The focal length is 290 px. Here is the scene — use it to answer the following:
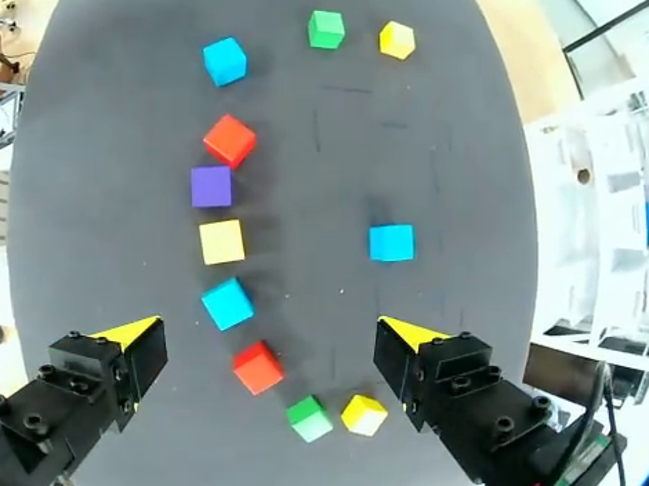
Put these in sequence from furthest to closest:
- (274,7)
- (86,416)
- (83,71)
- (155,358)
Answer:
(274,7) → (83,71) → (155,358) → (86,416)

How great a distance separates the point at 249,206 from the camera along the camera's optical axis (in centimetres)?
23.9

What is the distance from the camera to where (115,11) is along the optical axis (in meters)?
0.186

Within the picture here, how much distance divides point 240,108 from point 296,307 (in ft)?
0.608

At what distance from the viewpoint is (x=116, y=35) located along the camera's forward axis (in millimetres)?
191

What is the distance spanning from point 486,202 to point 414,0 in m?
0.299

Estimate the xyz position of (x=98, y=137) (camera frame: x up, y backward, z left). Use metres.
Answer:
(0.095, -0.196, 0.205)

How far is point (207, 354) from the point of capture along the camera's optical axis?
0.756 feet

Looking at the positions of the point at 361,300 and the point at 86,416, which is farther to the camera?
the point at 361,300

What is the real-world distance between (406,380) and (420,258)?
21.5 cm

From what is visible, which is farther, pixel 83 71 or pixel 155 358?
pixel 83 71

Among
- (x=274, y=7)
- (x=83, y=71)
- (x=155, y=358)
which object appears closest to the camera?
(x=155, y=358)

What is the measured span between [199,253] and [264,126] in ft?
0.412

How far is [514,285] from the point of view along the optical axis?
0.339 meters

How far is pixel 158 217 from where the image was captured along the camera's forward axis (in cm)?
21.7

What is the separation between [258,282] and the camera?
243mm

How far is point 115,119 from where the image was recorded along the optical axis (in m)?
0.200

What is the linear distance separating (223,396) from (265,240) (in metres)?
0.154

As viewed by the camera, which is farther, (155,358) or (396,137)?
(396,137)

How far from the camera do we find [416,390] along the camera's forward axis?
81 mm

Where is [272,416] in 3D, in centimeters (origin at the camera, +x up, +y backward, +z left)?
(-17.2, -24.8, 4.4)

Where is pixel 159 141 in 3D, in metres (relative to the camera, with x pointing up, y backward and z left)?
(0.088, -0.215, 0.143)

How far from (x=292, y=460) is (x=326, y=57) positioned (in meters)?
0.433
